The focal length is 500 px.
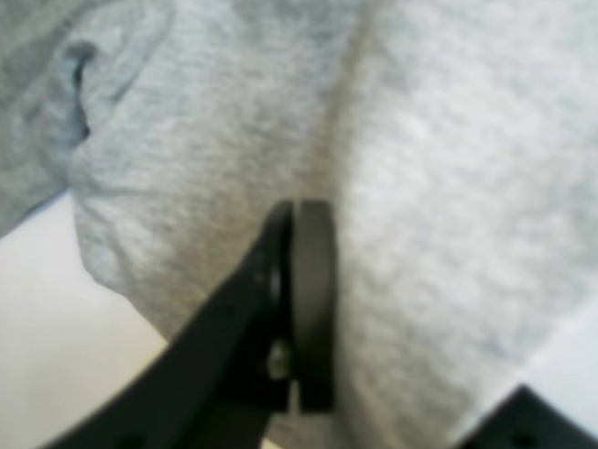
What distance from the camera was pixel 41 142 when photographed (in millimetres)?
227

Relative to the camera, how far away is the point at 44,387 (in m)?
0.25

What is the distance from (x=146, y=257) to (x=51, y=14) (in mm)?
121

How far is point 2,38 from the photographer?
0.806 feet

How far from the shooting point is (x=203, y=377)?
0.227ft

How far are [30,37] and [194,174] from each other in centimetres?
12.8

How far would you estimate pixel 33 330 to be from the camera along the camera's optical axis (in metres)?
0.25

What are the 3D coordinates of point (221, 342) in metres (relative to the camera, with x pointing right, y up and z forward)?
(-0.012, -0.018, 0.078)

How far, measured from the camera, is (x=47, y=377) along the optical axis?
247 mm

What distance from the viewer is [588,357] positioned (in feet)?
0.32

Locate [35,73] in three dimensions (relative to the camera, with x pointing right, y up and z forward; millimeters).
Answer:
(-112, 64, 228)

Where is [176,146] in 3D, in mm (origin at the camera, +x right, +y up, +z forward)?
(-37, 24, 159)

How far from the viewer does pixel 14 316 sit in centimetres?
26.4

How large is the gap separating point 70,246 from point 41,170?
1.43 inches

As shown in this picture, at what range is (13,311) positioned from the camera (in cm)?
26.4
